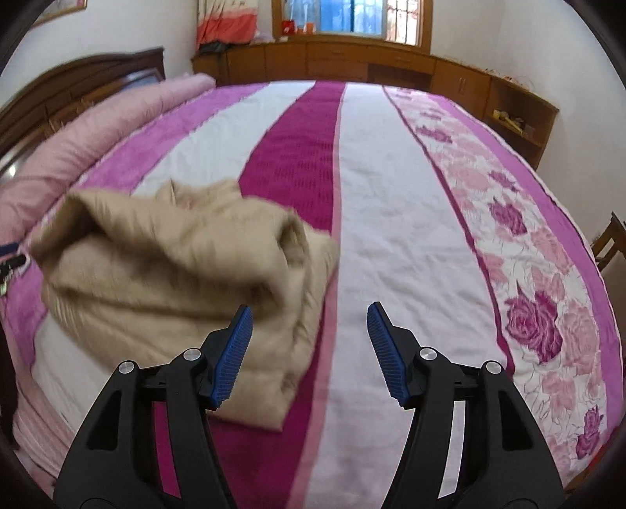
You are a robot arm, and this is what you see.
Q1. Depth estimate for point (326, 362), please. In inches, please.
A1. 8

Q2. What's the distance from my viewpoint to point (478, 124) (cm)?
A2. 76

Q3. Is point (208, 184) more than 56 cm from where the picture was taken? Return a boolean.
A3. False

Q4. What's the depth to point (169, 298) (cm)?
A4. 17

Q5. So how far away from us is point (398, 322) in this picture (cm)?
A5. 23

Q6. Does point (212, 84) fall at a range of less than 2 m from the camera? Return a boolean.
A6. True

